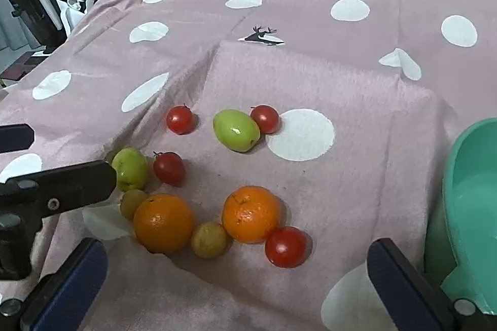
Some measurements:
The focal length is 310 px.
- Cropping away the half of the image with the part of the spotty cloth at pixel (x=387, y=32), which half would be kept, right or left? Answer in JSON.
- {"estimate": "left"}
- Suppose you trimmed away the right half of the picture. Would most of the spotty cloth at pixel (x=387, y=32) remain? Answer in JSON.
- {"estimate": "no"}
